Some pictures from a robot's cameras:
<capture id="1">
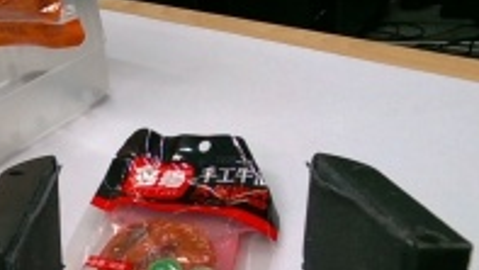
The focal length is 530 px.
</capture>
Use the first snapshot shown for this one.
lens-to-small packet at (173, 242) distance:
27.3 centimetres
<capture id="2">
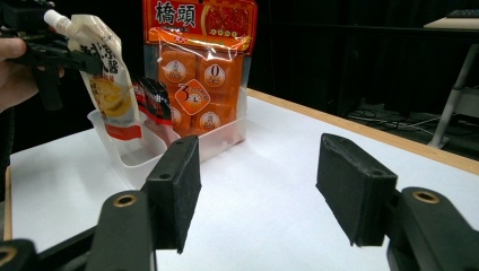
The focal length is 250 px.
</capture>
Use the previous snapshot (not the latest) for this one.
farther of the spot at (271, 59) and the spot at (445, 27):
The spot at (445, 27)
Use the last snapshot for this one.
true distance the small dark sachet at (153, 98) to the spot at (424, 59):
201.5 centimetres
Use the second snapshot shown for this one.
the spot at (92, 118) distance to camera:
37.8 centimetres
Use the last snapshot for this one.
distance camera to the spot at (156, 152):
39.6 centimetres
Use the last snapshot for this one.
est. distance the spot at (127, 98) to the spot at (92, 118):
10.2 centimetres
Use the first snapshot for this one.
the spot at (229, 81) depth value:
46.7 centimetres
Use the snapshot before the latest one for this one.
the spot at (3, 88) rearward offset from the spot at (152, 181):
16.8 centimetres
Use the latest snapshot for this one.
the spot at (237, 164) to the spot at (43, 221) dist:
27.1 centimetres
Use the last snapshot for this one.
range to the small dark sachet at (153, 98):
34.1 centimetres
